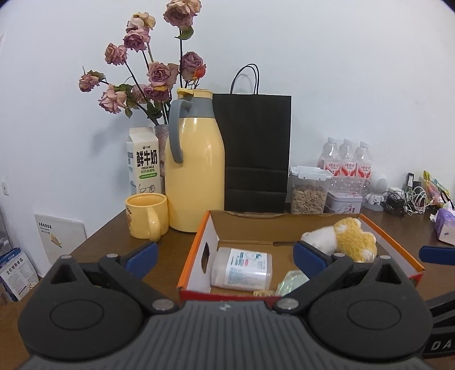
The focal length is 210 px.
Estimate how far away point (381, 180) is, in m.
0.584
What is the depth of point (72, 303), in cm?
4.8
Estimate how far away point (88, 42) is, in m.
0.579
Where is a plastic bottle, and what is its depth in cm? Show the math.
Position in the image: (241, 267)
Edge pixels: (212, 266), (272, 274)
Span in the image = sqrt((272 - 212)**2 + (274 - 266)**2) = 61 px
Real span ~ 8.2 cm
Depth = focal length * real span / span in the image = 210 * 8.2 / 61 = 28.2 cm
